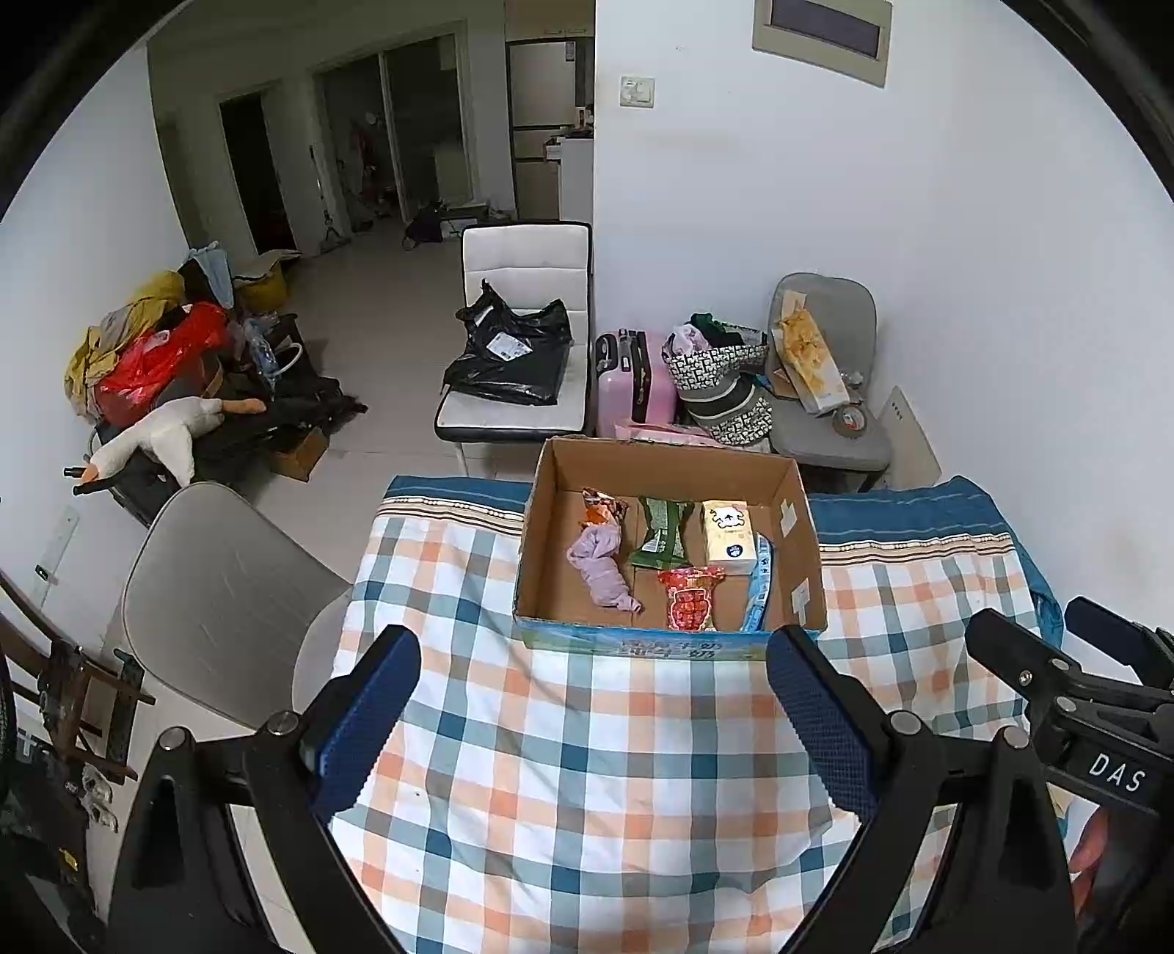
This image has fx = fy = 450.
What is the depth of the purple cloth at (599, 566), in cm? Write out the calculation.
Actual size ≈ 10.0 cm
Edge pixels: (588, 524), (611, 607)
Size in the image = √((611 − 588)² + (607 − 524)²) = 86 px
Depth = focal length × actual size / size in the image = 450 × 10.0 / 86 = 52.3 cm
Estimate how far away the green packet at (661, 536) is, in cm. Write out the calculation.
Actual size ≈ 9.1 cm
Edge pixels: (658, 569), (665, 500)
Size in the image = √((665 − 658)² + (569 − 500)²) = 69 px
Depth = focal length × actual size / size in the image = 450 × 9.1 / 69 = 59.3 cm
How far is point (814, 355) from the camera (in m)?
1.168
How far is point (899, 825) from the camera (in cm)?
4.2
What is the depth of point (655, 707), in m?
0.465
